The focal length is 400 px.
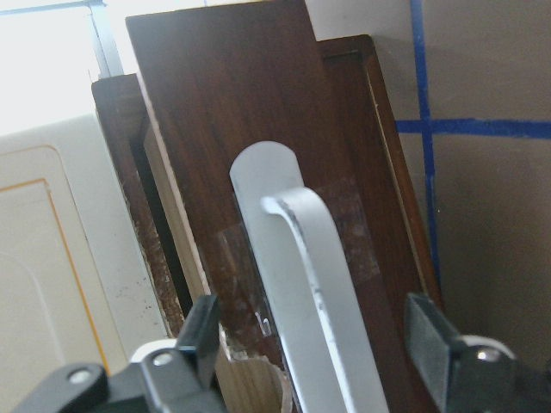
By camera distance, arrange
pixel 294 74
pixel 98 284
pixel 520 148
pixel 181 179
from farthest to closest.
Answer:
pixel 98 284 > pixel 520 148 > pixel 294 74 > pixel 181 179

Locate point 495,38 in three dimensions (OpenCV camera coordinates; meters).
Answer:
(0.115, -0.090, 0.217)

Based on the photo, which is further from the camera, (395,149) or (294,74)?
(395,149)

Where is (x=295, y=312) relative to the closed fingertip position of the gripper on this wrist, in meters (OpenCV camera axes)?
(-0.006, 0.005, 0.005)

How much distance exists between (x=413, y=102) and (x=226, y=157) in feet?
0.593

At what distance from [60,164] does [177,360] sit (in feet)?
0.611

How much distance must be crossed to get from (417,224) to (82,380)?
271 millimetres

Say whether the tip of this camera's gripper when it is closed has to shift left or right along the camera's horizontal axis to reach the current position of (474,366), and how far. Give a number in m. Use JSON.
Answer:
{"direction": "right", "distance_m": 0.035}

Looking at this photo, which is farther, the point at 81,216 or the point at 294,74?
the point at 81,216

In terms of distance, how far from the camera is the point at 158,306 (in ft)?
0.842

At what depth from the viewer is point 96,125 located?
0.248 meters

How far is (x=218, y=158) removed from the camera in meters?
0.160

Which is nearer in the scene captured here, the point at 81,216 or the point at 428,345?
the point at 428,345

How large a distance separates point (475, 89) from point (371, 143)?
0.279 ft

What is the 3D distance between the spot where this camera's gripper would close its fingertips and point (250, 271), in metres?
0.027

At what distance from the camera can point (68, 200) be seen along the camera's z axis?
0.793ft

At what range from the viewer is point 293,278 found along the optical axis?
0.164m

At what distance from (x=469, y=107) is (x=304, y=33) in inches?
4.99

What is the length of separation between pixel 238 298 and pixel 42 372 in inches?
6.07

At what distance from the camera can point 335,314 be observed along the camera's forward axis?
0.138 metres

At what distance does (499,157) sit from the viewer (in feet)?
0.783

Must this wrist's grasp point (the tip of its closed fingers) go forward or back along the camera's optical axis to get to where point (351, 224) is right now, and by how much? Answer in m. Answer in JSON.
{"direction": "forward", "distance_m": 0.022}

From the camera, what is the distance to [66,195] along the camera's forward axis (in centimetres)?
24.1

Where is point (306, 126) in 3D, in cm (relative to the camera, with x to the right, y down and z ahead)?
(1.1, -3.4, 17.6)

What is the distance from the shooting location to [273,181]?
16.1 centimetres

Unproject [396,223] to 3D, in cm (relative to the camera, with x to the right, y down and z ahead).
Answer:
(8.8, 1.4, 31.1)

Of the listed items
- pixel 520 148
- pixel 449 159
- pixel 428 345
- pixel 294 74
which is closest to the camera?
pixel 428 345
